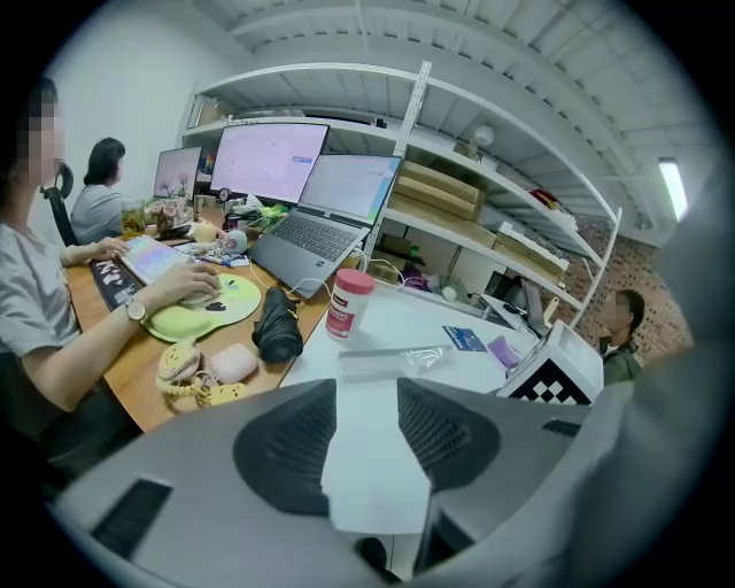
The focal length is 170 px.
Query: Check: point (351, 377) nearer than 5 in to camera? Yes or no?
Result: No
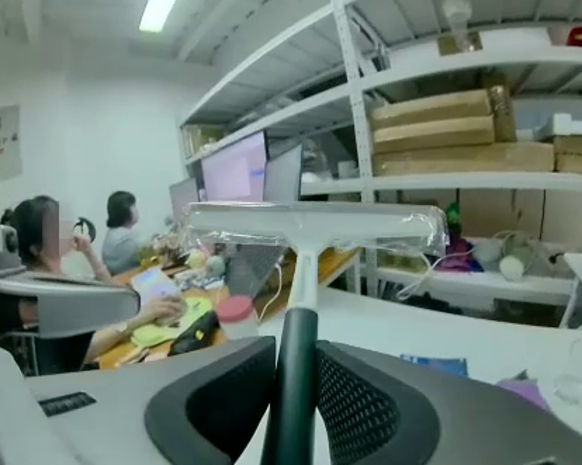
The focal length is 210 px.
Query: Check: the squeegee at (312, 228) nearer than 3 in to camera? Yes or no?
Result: No
